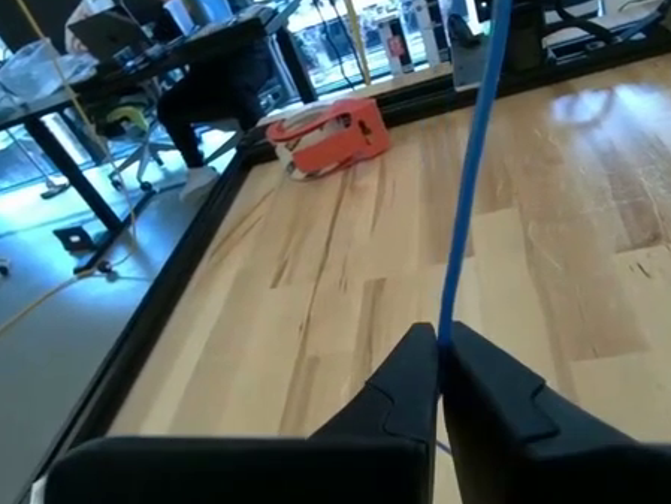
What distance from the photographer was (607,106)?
45.6cm

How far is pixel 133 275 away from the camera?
2.517 meters

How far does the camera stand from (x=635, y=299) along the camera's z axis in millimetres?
274

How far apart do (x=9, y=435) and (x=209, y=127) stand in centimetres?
184.2

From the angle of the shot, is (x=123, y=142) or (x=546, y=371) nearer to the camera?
(x=546, y=371)

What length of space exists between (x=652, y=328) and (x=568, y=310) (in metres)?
0.047

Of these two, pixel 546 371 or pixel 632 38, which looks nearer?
pixel 546 371

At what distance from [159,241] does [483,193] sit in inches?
100.01

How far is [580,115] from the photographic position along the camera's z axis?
462 mm

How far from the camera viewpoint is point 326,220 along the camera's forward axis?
0.483 metres

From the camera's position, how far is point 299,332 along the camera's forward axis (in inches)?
14.47

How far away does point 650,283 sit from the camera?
278 mm

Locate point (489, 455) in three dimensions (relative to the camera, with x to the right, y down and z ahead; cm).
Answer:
(2.1, 2.8, 6.3)

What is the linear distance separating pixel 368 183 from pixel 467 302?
8.78 inches

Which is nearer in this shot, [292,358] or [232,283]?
[292,358]

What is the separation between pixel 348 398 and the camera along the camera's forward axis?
301 millimetres

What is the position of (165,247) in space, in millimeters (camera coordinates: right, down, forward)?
(-890, -22, 2641)
